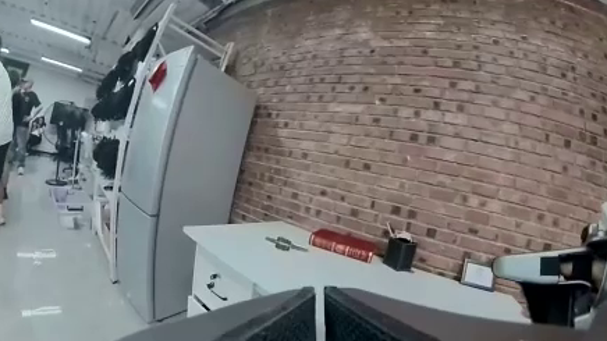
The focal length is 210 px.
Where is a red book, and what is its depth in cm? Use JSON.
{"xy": [329, 240], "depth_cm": 86.3}
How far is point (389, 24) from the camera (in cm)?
99.1
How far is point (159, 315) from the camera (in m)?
0.926
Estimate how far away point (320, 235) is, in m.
0.897
